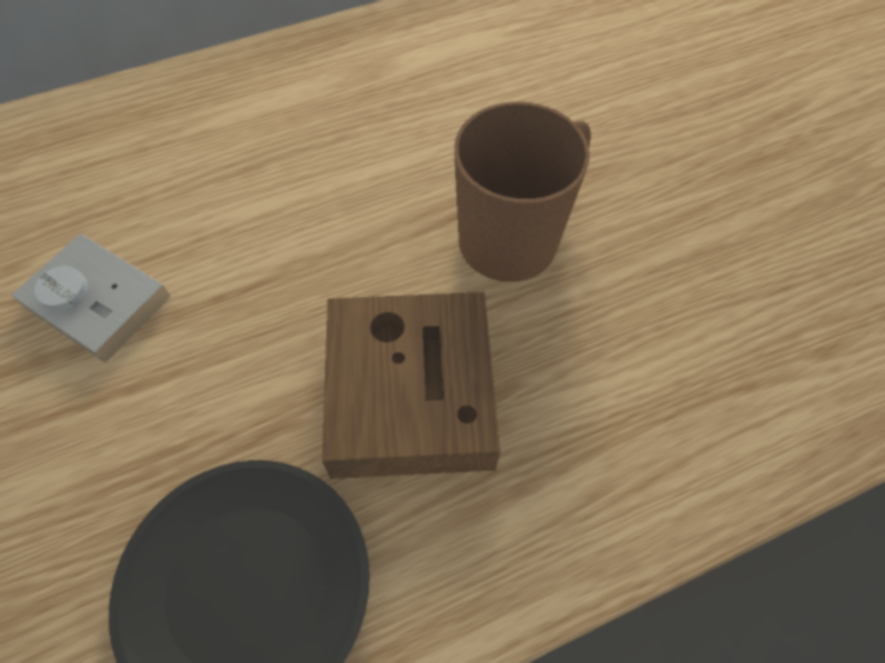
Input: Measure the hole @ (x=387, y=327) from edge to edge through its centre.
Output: 22 mm
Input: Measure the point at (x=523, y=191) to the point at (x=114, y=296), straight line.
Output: 303 mm
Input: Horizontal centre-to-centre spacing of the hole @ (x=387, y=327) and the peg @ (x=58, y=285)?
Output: 230 mm
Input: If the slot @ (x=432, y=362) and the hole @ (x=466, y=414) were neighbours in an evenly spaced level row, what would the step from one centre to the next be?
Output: 40 mm
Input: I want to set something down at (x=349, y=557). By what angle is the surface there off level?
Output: 25 degrees
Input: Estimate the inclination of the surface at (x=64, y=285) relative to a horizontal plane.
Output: 0 degrees
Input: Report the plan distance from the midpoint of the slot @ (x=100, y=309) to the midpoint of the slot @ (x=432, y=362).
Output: 232 mm
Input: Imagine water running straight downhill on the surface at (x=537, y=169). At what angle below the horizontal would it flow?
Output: 87 degrees
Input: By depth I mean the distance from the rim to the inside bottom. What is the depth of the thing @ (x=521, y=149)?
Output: 90 mm
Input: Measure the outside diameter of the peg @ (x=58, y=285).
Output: 32 mm
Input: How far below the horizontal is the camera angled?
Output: 61 degrees
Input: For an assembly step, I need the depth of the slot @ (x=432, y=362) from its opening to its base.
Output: 19 mm
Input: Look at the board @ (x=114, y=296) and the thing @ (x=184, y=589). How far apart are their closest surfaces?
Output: 113 mm
